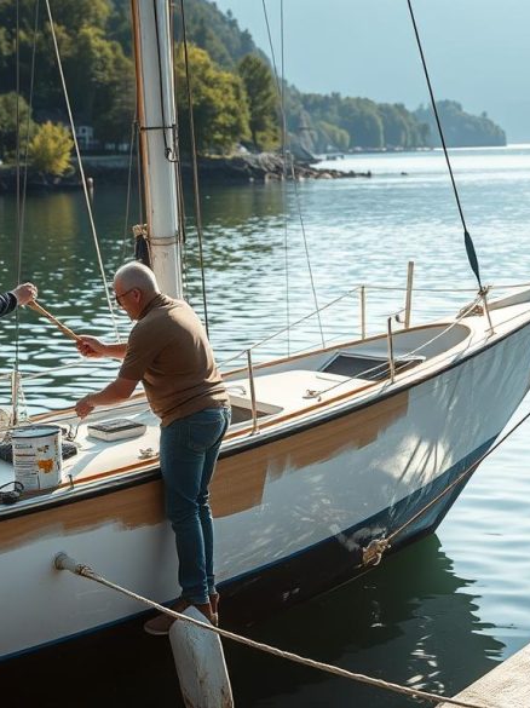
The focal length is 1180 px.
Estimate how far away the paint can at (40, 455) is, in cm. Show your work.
Opposite edges: (36, 424), (36, 492)
Real size ≈ 35.5 cm
Size in pixels = 492 - 424 = 68 px
Depth = focal length * real size / size in pixels = 1180 * 35.5 / 68 = 616.0 cm
